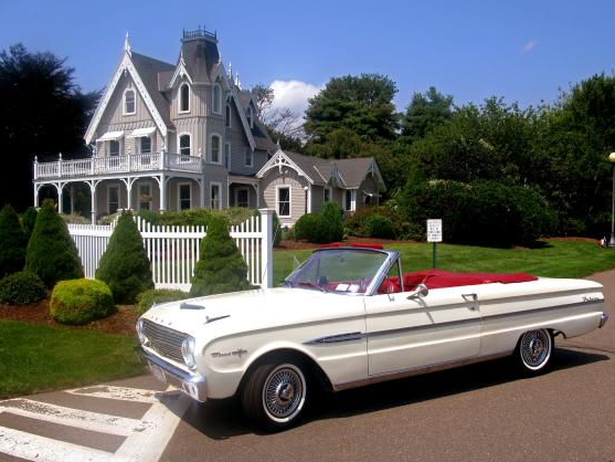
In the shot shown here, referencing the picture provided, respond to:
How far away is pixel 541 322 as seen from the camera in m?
6.65

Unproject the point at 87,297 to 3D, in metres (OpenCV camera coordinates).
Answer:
(-3.24, 0.99, 9.00)

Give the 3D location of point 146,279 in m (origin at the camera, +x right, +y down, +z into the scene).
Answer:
(-2.77, 0.82, 10.44)

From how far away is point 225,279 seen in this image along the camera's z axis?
9.25m

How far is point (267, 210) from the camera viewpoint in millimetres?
10069

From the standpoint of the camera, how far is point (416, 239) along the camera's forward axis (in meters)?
26.1

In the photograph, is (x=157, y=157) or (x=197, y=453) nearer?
(x=197, y=453)

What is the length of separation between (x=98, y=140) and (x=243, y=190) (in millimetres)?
8285

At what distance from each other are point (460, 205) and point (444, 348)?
1936cm

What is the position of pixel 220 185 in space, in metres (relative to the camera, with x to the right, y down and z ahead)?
(-4.60, -2.42, 31.96)

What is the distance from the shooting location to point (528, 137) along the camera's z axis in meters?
31.2

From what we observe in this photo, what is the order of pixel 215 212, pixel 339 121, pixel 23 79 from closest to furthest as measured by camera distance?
pixel 215 212 < pixel 23 79 < pixel 339 121

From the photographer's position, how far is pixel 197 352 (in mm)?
4702

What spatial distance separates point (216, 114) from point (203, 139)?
1.68 m

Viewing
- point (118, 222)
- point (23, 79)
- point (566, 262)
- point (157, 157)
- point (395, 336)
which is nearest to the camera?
point (395, 336)

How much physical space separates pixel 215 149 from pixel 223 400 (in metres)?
27.4

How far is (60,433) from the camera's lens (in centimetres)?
502

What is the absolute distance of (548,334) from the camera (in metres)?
6.75

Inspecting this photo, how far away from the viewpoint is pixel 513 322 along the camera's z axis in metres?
6.42

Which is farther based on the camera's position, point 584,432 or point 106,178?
point 106,178

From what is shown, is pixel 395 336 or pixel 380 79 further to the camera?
pixel 380 79

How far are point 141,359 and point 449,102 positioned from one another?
6734 centimetres

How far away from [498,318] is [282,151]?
27311 millimetres
